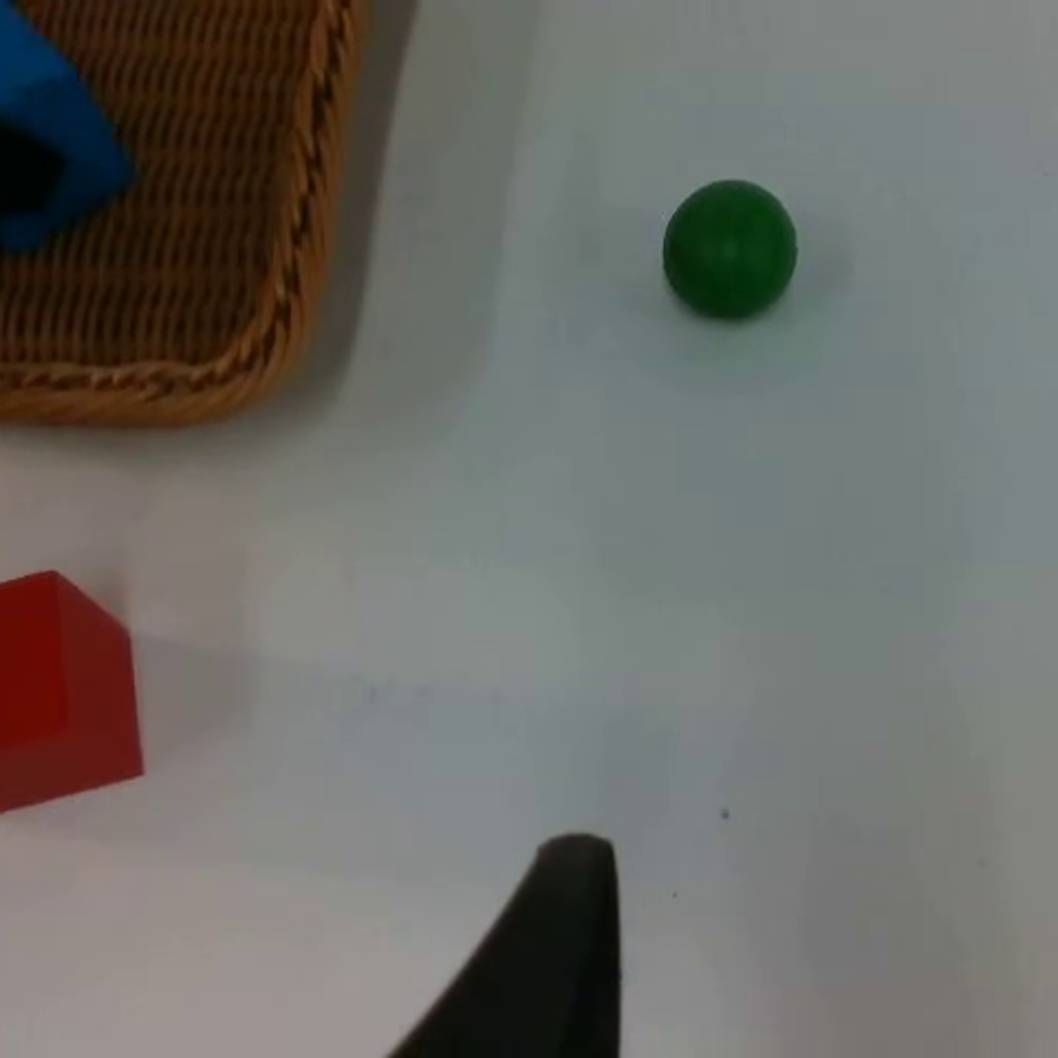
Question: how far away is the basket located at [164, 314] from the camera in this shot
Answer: 450 mm

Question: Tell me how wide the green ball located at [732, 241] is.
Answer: 43 mm

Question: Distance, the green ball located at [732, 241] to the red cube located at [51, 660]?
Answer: 234 mm

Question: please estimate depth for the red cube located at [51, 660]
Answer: 363 mm

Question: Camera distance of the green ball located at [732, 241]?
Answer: 427 mm

